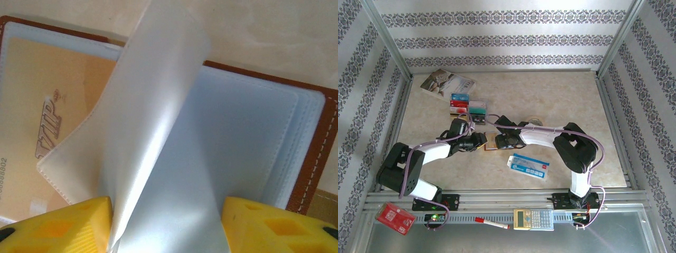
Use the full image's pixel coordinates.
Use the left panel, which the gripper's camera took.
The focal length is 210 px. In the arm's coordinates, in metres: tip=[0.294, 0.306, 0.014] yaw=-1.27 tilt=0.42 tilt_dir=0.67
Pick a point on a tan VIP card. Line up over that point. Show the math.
Tan VIP card: pixel (50, 112)
Going straight down, the gripper lands at: (170, 206)
Gap right in the picture ≈ -0.054 m
Gap up in the picture ≈ 0.042 m
Picture right, in the arm's axes = (cos(yaw), sin(yaw)) = (cos(-1.27), sin(-1.27)) = (0.296, -0.955)
Picture up, in the arm's axes = (-sin(yaw), cos(yaw)) = (0.955, 0.296)
Move = gap right * picture right + gap up * picture up = -0.054 * (0.296, -0.955) + 0.042 * (0.955, 0.296) = (0.024, 0.064) m
Goal = tip + move = (0.294, 0.306) + (0.024, 0.064) = (0.318, 0.370) m
Distance to move = sqrt(0.024^2 + 0.064^2) = 0.068 m
Lined up to begin with (within 0.02 m)? 0.068 >= 0.02, so no
